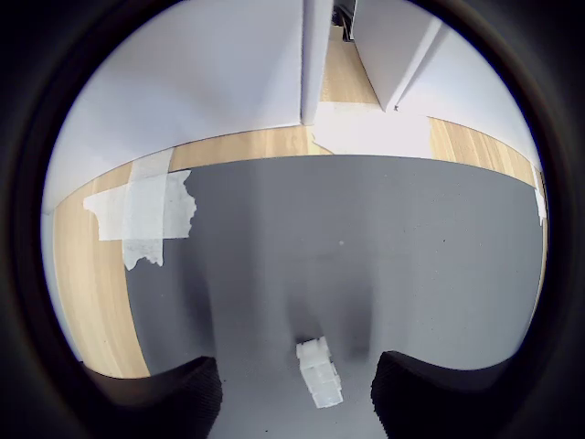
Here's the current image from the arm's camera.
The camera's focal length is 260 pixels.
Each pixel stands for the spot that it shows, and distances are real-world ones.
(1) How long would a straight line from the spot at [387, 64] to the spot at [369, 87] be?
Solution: 28 mm.
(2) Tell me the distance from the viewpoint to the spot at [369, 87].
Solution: 111 mm.
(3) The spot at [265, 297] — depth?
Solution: 98 mm.
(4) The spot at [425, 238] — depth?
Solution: 100 mm.
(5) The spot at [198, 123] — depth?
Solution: 90 mm.
